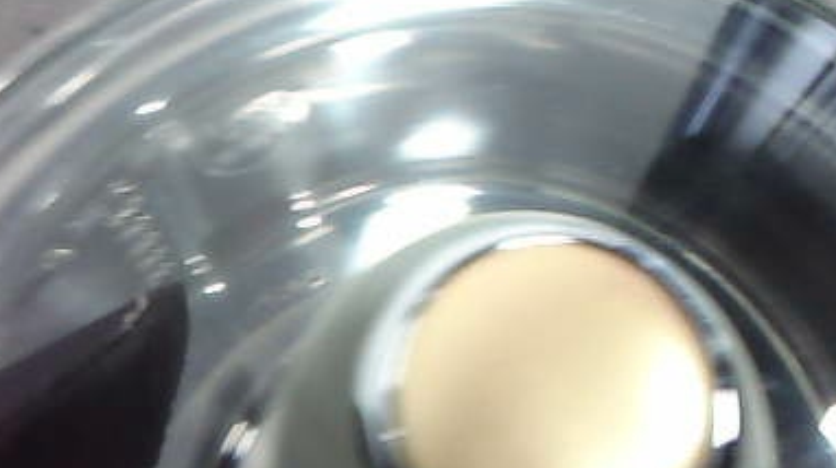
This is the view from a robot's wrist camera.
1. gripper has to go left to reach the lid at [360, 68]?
yes
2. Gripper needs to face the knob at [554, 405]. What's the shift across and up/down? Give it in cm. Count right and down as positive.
[+0.4, +0.6]
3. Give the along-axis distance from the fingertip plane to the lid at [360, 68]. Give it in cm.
9.8
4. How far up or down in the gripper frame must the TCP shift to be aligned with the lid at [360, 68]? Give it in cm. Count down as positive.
-0.2
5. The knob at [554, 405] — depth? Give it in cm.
12.3
